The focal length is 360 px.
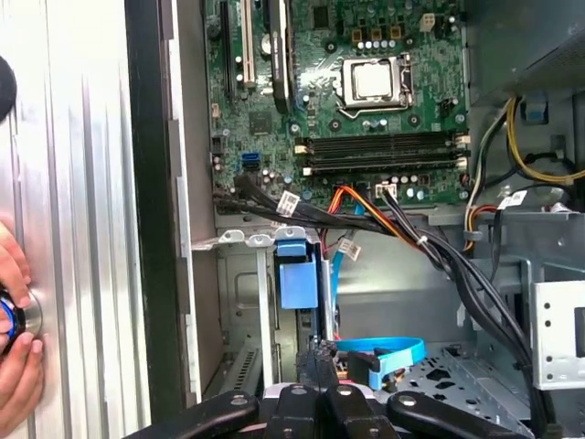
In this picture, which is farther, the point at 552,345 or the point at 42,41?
the point at 42,41

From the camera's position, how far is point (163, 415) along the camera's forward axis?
19.6 centimetres

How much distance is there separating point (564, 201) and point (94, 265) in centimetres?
45.0

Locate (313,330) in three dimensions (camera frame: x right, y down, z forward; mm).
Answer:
(13, 64, 216)

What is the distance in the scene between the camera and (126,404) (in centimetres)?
37.8

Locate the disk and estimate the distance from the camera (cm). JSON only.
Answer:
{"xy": [297, 278], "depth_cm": 21.0}

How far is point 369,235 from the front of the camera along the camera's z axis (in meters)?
0.364

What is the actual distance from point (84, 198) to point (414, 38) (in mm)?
366

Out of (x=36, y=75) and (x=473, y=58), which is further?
(x=36, y=75)

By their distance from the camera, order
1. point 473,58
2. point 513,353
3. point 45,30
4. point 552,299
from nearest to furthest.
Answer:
point 552,299 → point 513,353 → point 473,58 → point 45,30

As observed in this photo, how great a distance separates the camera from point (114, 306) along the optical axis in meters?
0.375

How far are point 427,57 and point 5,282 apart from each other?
45.7cm

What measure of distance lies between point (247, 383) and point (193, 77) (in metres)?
0.254

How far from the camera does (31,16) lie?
14.62 inches

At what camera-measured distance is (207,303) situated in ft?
1.032

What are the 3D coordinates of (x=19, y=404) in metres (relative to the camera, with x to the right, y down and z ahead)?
(-0.265, 0.176, 0.347)

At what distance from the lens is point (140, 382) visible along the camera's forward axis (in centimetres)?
37.7

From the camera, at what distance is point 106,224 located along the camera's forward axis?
37.4 centimetres
